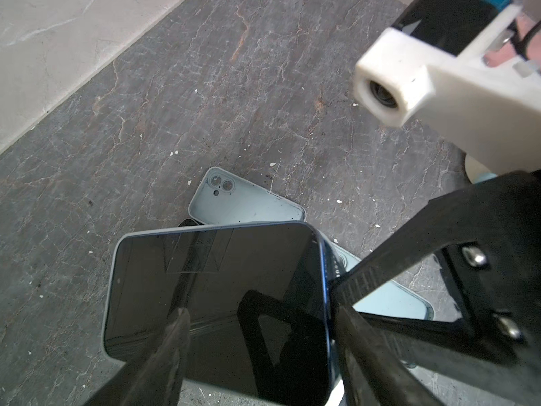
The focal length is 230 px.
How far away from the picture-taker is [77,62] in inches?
14.35

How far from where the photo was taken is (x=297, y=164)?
329mm

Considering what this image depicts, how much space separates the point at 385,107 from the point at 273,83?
29.3cm

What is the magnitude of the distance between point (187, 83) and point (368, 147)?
305mm

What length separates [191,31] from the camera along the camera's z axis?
1.304ft

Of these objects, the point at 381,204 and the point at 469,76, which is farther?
the point at 381,204

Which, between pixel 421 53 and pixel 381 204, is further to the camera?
pixel 381 204

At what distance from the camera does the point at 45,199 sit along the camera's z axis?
316 millimetres

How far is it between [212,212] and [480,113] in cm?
27.7

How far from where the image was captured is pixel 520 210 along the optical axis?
7.5 cm

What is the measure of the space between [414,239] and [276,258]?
58 millimetres

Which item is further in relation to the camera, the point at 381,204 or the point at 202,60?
the point at 202,60

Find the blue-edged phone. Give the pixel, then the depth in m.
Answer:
(220, 299), 0.119 m

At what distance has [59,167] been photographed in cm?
32.9

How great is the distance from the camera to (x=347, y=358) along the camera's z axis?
0.085m

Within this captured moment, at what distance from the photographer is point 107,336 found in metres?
0.143

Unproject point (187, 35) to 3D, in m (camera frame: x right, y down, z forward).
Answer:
(-0.151, -0.285, 0.395)

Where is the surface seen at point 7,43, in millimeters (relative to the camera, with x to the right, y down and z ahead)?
(-363, -206, 291)
